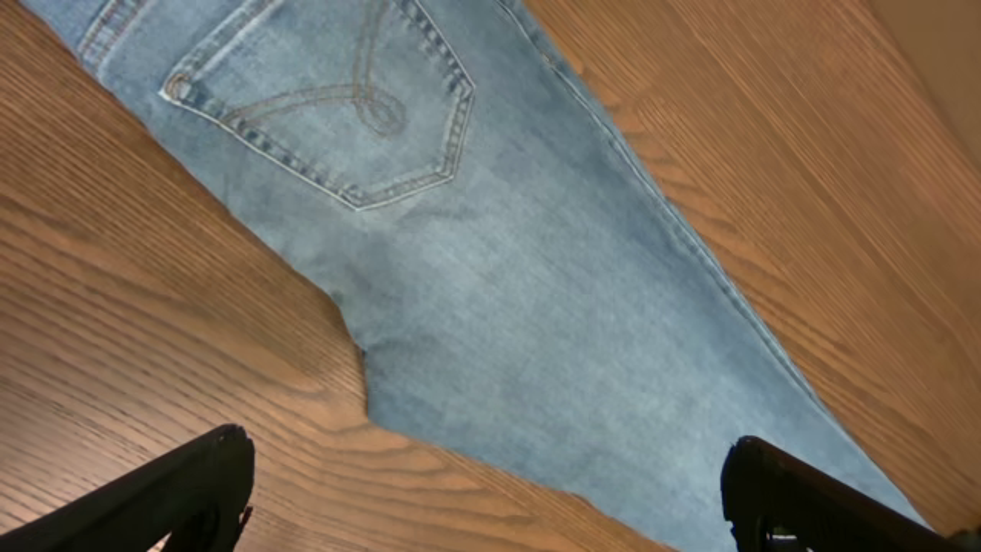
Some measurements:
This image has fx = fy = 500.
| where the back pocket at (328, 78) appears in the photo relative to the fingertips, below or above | above |
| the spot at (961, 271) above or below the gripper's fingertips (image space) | above |
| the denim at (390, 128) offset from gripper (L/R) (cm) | 6.5 left |
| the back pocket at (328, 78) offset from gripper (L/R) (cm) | 9.9 left |
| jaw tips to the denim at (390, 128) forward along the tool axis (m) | 0.253 |
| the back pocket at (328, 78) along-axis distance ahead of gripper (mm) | 252 |
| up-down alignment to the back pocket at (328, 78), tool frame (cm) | 4.9 up |
